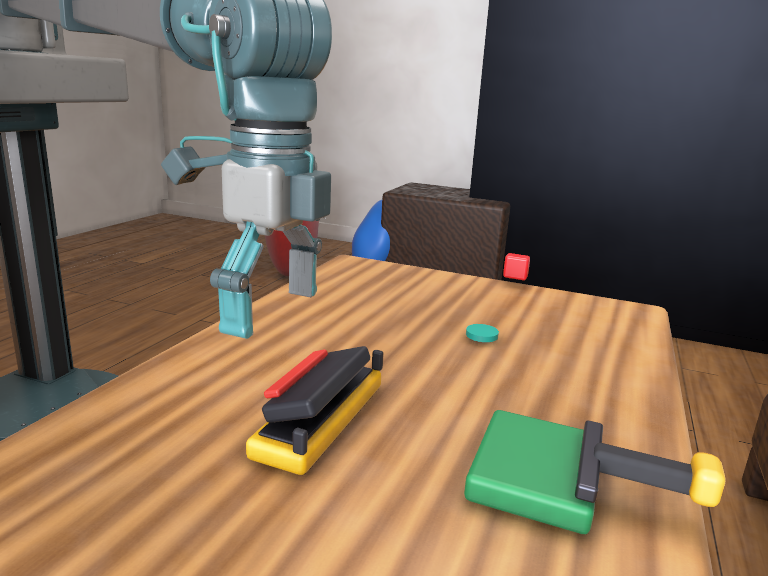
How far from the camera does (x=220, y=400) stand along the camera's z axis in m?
0.61

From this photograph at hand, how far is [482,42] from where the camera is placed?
3.35m

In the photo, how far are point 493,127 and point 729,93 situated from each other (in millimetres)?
937

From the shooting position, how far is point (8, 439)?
53.3cm

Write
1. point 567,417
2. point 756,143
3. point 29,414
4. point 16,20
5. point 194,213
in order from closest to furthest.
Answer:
point 567,417, point 16,20, point 29,414, point 756,143, point 194,213

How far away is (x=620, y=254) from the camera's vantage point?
264.9 cm

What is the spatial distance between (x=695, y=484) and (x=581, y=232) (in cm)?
236.0

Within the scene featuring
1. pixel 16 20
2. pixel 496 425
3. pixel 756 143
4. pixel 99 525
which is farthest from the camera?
pixel 756 143

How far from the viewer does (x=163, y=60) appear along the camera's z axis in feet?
13.66

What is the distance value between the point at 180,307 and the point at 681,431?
2430 millimetres

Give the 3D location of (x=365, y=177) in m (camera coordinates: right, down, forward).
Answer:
(-0.121, -0.721, 3.854)

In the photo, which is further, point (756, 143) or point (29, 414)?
point (756, 143)

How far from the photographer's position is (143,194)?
4253 mm

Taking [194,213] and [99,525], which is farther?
[194,213]

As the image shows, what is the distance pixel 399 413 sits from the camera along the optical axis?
609mm

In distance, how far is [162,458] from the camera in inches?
20.38

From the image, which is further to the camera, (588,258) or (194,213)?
(194,213)

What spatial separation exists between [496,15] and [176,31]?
2.38m

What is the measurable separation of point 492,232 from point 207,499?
7.724 ft

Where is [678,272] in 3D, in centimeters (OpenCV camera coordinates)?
(128.8, -6.8, 258.2)

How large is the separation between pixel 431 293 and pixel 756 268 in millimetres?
2110

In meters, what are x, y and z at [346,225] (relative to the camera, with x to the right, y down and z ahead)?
(-0.254, -0.424, 4.007)

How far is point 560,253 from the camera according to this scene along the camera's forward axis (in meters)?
2.75
